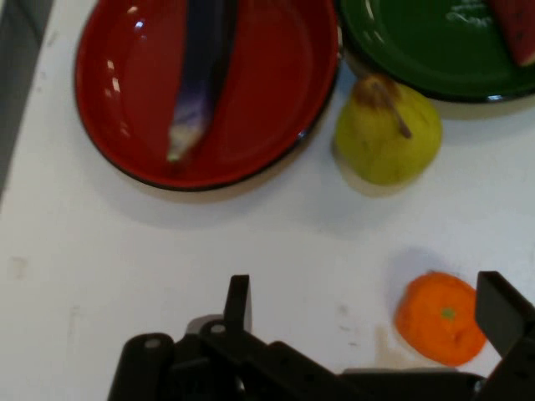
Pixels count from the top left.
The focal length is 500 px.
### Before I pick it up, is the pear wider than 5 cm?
yes

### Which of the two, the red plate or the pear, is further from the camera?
the red plate

